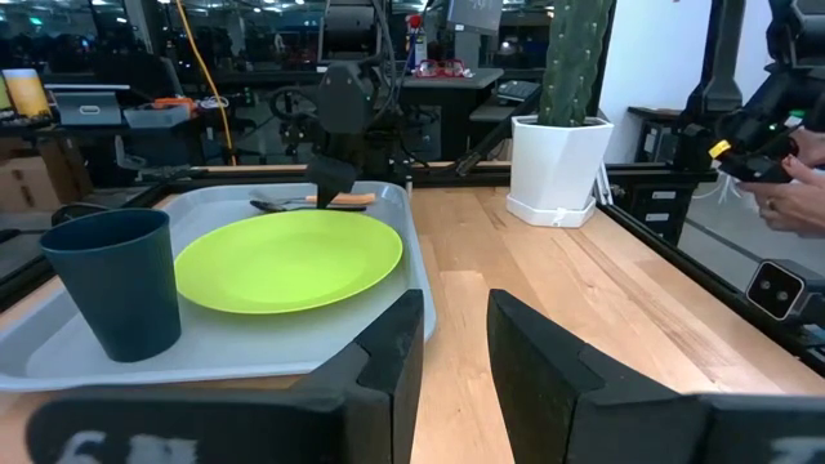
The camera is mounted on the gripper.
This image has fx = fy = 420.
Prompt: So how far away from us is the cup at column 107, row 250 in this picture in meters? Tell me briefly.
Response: Around 0.281 meters.

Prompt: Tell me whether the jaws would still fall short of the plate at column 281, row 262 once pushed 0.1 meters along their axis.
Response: Yes

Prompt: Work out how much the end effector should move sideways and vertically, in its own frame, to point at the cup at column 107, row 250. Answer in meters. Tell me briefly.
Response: Move the gripper 0.221 meters left and 0.050 meters down.

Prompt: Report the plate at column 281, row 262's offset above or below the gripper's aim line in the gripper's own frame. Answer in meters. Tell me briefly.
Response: Move 0.136 meters down.

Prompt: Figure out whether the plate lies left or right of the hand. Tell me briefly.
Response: For the plate, it's left.

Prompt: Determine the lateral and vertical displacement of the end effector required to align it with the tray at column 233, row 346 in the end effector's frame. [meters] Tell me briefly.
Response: Shift 0.164 meters left and 0.151 meters down.

